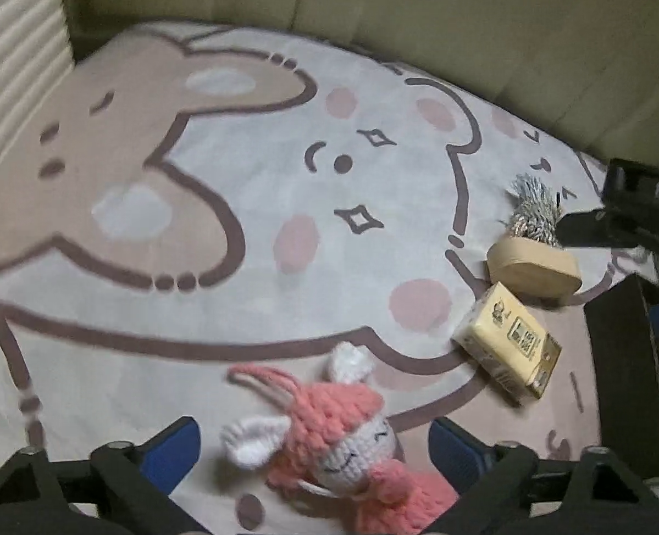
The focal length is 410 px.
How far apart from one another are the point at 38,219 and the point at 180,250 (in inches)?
4.59

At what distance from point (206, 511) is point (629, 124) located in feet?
2.052

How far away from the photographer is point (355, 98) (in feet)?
1.243

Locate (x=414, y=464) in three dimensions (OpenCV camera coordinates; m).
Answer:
(0.053, 0.117, 0.222)

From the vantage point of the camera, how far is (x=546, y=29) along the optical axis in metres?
0.352

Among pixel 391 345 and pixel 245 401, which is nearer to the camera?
pixel 245 401

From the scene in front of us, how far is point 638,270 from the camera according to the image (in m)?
0.410

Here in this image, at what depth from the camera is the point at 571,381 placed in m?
0.288

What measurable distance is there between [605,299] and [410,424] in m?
0.230

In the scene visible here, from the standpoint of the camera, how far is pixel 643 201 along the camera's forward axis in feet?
0.384

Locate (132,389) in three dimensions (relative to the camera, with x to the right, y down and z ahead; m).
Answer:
(-0.110, 0.066, 0.202)

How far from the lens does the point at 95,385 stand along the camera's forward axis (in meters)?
0.197

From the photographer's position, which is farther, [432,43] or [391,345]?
[432,43]

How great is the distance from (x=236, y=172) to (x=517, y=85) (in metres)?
0.363

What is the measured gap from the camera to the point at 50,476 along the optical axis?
0.066 m

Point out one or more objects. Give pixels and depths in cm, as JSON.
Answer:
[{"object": "cartoon-bear blanket", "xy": [217, 202], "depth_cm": 28.0}, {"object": "yellow printed packet", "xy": [509, 347], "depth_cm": 25.1}, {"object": "oval wooden box", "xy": [533, 265], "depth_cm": 28.2}, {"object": "striped yarn tassel", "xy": [533, 213], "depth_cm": 33.2}]

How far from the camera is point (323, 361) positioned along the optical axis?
241 millimetres

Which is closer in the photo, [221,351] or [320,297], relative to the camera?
[221,351]
